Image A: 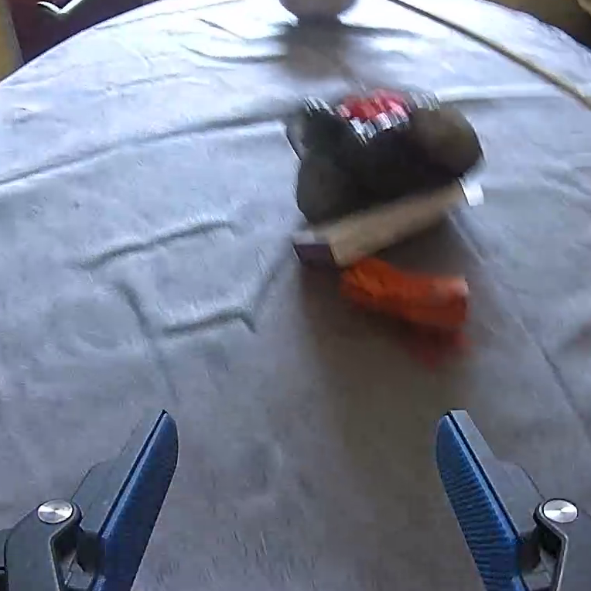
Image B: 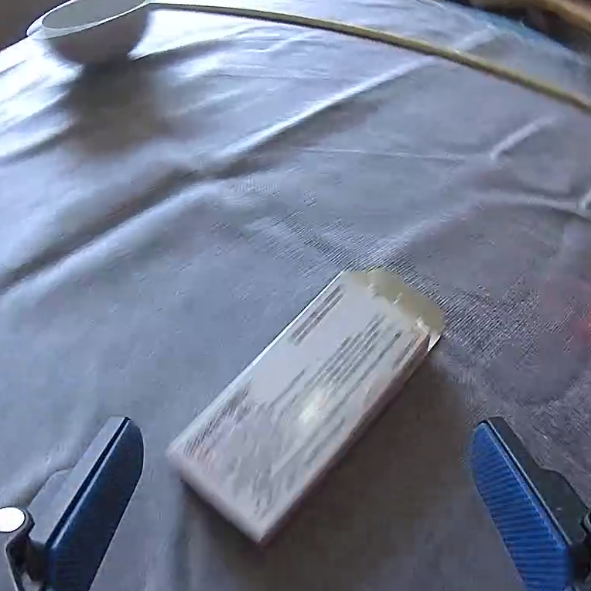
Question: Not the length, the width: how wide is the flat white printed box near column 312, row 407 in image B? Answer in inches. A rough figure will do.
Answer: 2

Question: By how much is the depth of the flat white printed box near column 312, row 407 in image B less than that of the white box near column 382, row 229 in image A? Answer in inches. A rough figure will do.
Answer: 4

